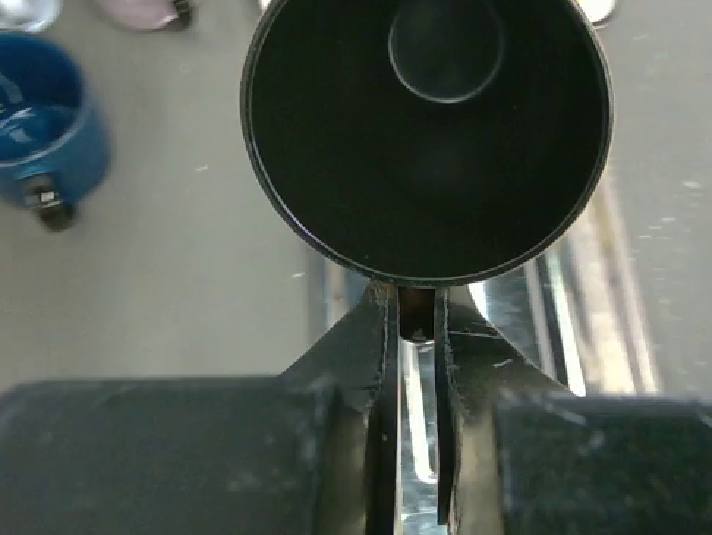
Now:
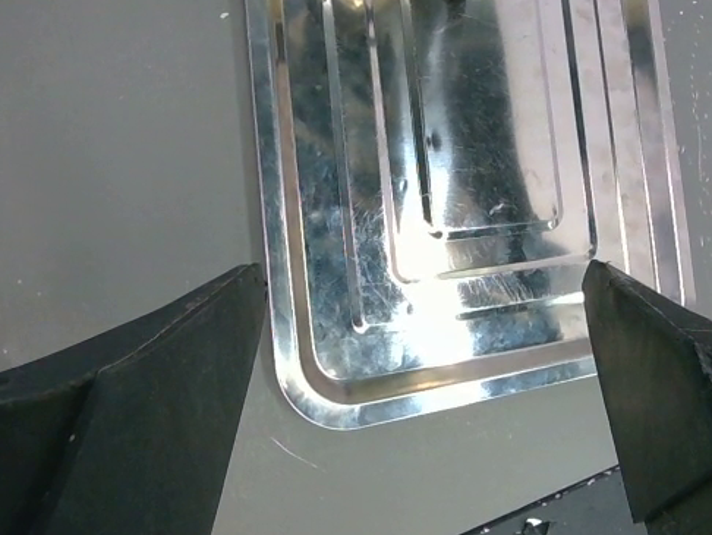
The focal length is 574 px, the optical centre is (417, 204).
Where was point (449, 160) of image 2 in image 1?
hidden
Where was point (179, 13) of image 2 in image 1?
[270, 283]
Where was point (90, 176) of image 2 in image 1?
hidden
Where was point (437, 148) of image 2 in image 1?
hidden
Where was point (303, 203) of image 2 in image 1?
hidden
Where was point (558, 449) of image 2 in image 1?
out of view
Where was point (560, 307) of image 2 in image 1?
hidden
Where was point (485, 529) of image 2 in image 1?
out of view
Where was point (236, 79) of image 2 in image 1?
[307, 326]
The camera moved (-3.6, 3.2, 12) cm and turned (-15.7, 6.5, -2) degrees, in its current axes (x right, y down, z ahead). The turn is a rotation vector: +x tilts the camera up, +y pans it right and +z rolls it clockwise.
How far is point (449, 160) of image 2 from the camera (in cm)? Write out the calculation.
In image 1: hidden, so can't triangulate
Depth: about 31.7 cm
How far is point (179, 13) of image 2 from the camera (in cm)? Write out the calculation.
In image 1: (270, 283)
Lens distortion: small
Corrected for the turn = (270, 283) rotated by (15.7, -6.5, 2) degrees = (198, 118)
Disparity in y = 118 - 13 = 105 px
Pixels from centre = 118 - 204 = -86 px
Depth = (focal length * move down - pixels from centre * move ahead) / disparity = (574 * 3.2 - (-86) * 12) / 105 = (1836.8 - (-1032)) / 105 = 2868.8 / 105 = 27.3 cm
